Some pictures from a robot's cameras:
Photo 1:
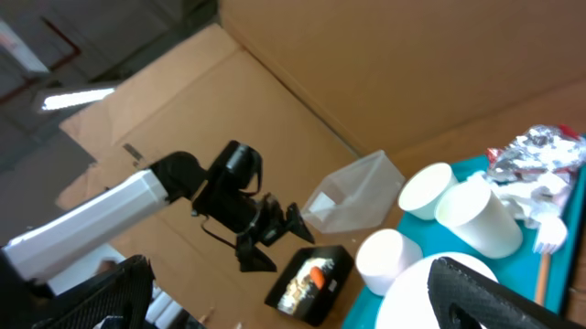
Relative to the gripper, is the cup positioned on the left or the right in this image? right
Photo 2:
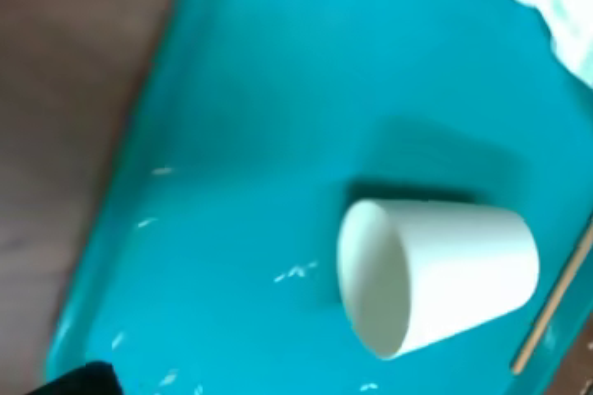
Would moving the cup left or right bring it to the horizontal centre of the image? left
